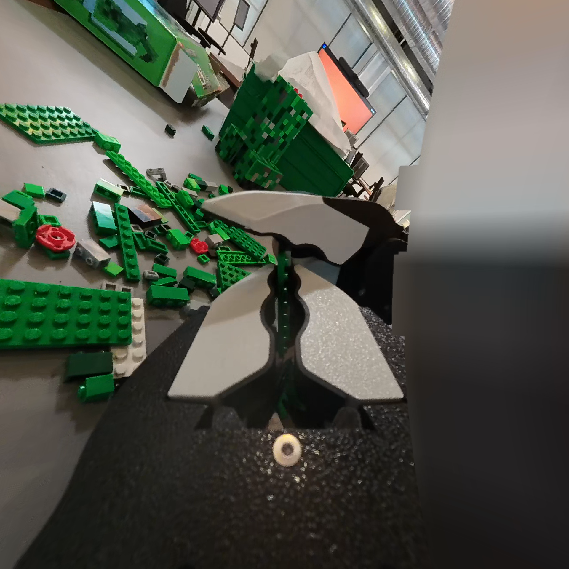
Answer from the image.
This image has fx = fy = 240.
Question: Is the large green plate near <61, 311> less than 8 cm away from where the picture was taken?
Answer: No

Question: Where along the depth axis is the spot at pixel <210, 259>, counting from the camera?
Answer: 22.0 cm

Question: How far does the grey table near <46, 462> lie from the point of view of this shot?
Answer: 8.7 cm

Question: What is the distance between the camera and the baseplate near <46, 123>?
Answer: 17.9 cm

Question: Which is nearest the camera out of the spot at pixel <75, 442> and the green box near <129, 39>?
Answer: The spot at pixel <75, 442>

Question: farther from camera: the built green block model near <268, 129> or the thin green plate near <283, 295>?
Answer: The built green block model

